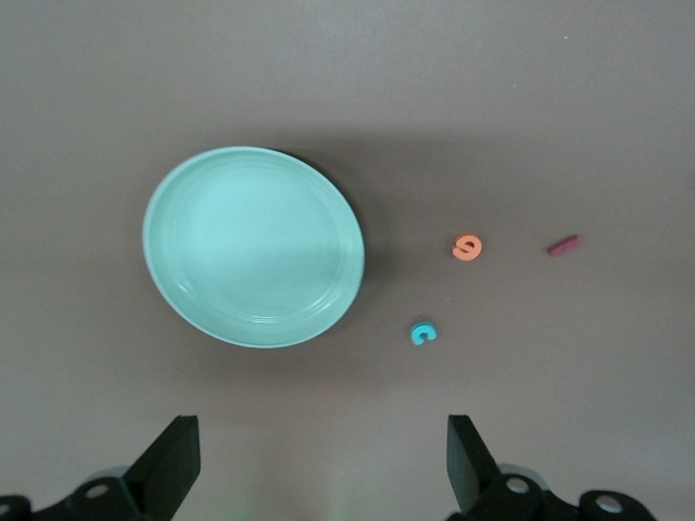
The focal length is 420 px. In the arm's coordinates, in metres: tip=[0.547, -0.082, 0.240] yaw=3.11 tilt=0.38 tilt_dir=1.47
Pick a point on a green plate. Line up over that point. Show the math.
Green plate: pixel (254, 246)
Where the gripper would land: (345, 217)
Gap right in the image ≈ -0.087 m
Gap up in the image ≈ -0.034 m
Image right, in the arm's axes = (cos(yaw), sin(yaw)) = (cos(3.11), sin(3.11)) = (-1.000, 0.032)
Image up, in the arm's axes = (-sin(yaw), cos(yaw)) = (-0.032, -1.000)
Move = gap right × image right + gap up × image up = -0.087 × (-1.000, 0.032) + (-0.034) × (-0.032, -1.000) = (0.088, 0.031) m
Target = tip + move = (0.547, -0.082) + (0.088, 0.031) = (0.635, -0.051) m
Length of the move = √(0.088² + 0.031²) = 0.093 m
Lined up to begin with (within 0.02 m)? 0.093 ≥ 0.02, so no
